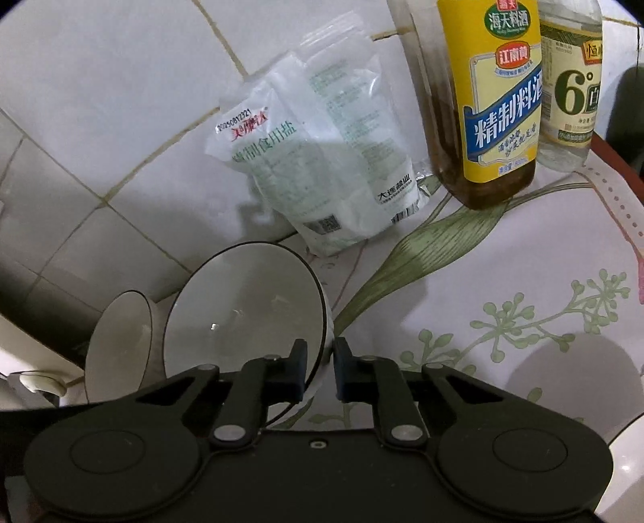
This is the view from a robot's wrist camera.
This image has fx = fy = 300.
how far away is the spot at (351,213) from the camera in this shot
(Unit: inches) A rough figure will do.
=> 8 in
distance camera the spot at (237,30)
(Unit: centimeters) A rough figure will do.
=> 13 cm
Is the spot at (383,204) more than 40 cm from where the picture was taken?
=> No
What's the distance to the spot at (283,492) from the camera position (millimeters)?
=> 41 mm
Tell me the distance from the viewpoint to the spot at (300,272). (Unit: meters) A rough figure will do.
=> 0.17 m
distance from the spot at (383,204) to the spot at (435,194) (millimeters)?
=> 65 mm
